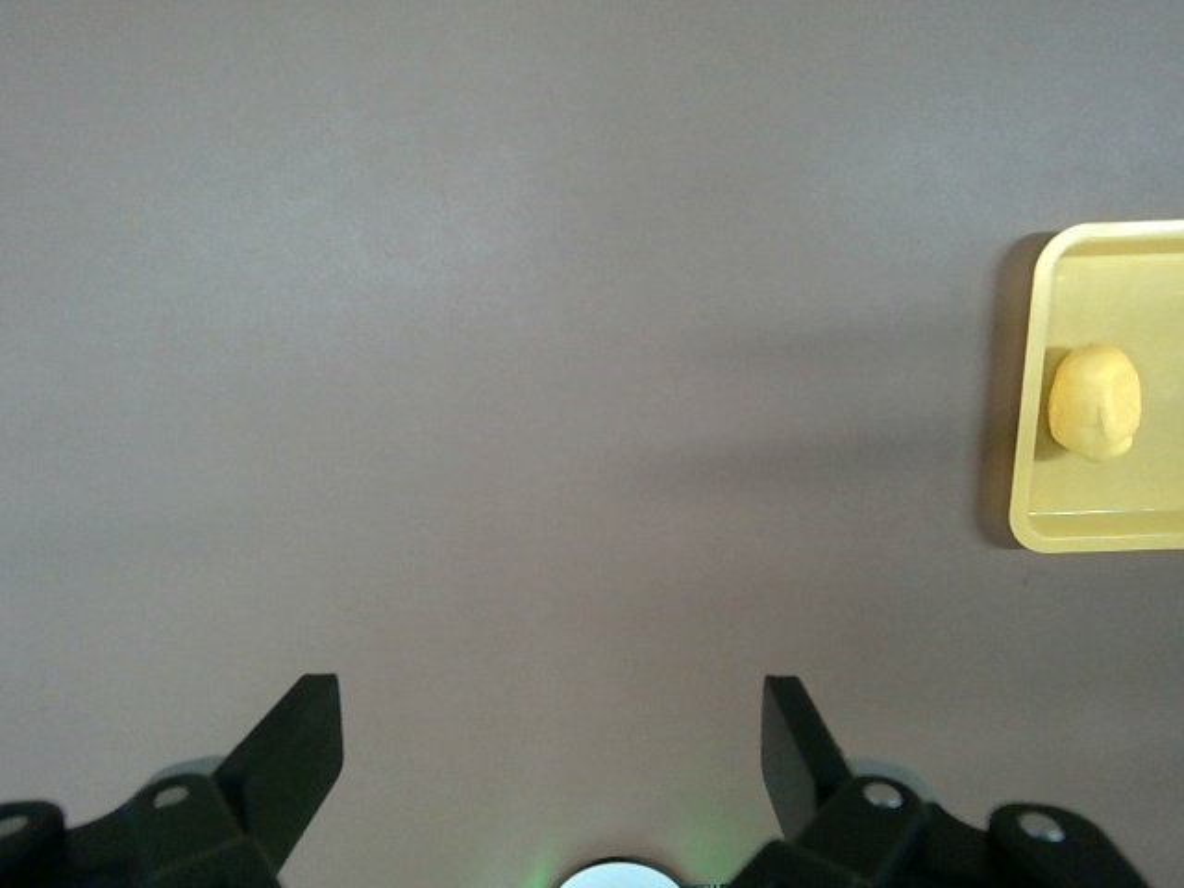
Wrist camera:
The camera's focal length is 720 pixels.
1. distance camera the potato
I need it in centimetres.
54.0
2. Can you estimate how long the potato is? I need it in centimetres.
8.9
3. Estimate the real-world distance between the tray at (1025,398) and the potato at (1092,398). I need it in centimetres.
4.4
